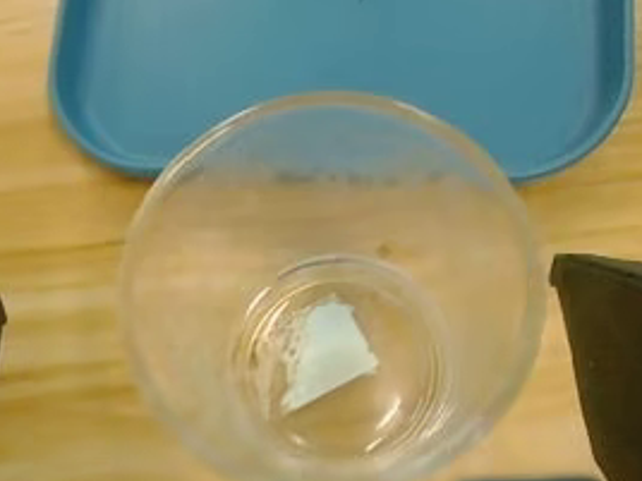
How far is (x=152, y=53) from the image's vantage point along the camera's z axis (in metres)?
0.236

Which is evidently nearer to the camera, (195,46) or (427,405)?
(427,405)

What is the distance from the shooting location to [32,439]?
0.195m

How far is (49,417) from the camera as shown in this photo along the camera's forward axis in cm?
19.7

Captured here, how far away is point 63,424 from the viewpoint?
0.196m

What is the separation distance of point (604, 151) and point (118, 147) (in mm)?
145

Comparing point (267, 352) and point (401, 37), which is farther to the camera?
point (401, 37)

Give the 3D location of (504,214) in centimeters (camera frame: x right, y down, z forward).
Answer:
(3.2, -0.4, 12.7)

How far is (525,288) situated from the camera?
12.1 cm

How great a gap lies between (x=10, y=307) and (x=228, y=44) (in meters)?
0.107

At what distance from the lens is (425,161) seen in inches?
5.49

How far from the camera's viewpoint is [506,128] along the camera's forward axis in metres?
0.218

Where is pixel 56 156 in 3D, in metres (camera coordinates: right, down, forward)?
(-0.084, -0.026, 0.226)

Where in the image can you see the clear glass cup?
(334, 293)

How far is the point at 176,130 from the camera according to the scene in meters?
0.226

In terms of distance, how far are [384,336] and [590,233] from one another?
0.064 metres
